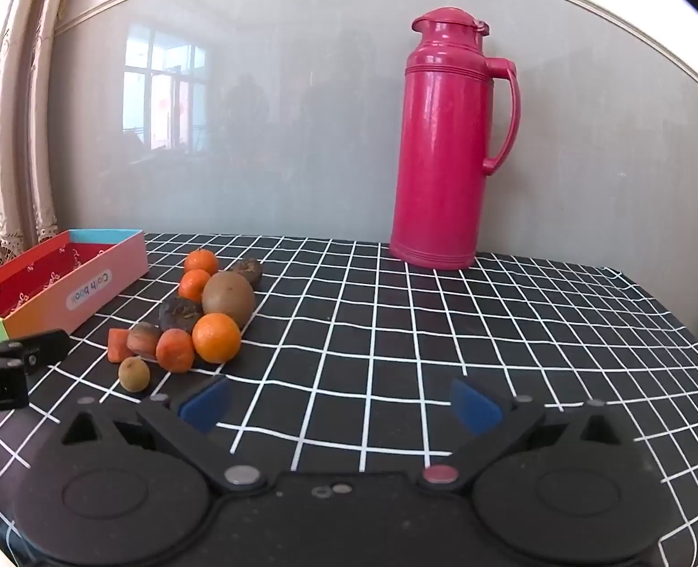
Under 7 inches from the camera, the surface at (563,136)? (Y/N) N.
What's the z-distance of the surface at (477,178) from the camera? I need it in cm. Roughly 42.3 centimetres.
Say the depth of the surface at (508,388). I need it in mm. Roughly 243 millimetres.
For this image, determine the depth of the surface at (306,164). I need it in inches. Roughly 21.2 inches.
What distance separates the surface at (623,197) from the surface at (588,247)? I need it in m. Roughly 0.140 metres.
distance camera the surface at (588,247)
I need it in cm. Roughly 54.4 centimetres.
